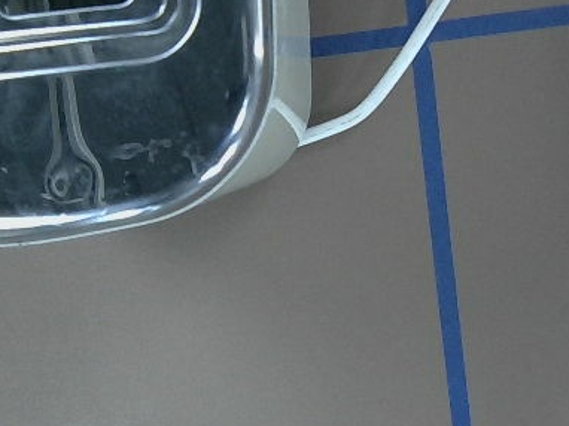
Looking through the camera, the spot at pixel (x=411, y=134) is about 34.6 centimetres away.
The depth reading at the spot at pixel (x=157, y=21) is 17.2 centimetres.
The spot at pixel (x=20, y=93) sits 17.7 centimetres from the camera.
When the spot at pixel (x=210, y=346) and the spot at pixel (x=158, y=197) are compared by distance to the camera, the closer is the spot at pixel (x=158, y=197).
